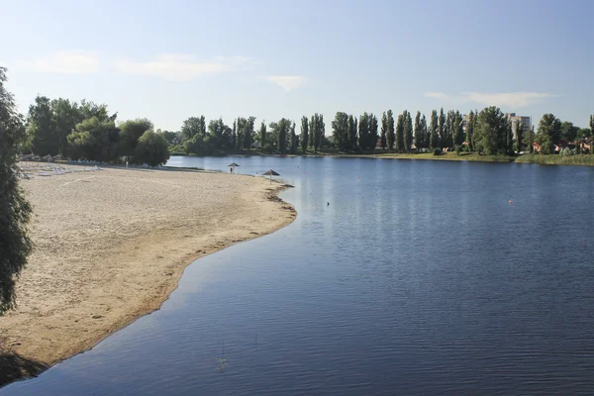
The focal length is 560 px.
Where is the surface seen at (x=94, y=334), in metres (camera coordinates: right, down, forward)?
(-6.46, 4.34, 17.75)

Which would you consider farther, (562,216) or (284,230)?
(562,216)

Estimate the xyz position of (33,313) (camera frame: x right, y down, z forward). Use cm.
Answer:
(-862, 377, 1817)

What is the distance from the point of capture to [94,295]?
20.9m

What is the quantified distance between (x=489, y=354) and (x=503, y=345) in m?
1.10

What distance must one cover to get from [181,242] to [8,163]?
18.1 m

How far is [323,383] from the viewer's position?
15180 mm

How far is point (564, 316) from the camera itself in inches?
827

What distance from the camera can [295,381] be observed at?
1528 cm

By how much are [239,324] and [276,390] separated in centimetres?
510

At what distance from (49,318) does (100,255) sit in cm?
868

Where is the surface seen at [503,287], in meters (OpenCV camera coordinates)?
(9.29, 4.03, 25.05)

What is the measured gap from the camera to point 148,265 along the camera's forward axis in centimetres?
2620

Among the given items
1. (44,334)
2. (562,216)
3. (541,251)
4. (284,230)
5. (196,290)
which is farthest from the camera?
(562,216)

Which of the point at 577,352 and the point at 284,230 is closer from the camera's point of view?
the point at 577,352

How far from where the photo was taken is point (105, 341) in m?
17.5

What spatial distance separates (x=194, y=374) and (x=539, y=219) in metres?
41.1

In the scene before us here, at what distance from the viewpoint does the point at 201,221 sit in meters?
40.2

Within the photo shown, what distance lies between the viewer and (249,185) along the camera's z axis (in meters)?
75.8

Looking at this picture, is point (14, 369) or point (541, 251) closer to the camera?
point (14, 369)

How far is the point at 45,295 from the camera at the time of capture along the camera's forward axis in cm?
1994

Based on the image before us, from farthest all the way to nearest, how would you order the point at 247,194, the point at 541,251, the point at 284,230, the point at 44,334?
the point at 247,194 → the point at 284,230 → the point at 541,251 → the point at 44,334

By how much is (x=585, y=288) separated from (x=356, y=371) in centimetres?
1429
